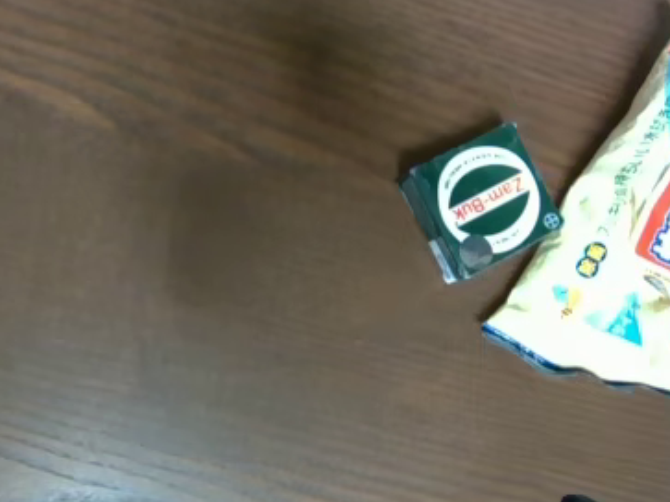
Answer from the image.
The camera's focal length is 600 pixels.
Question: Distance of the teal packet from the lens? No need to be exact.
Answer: 30 cm

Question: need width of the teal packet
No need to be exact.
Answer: 7 cm

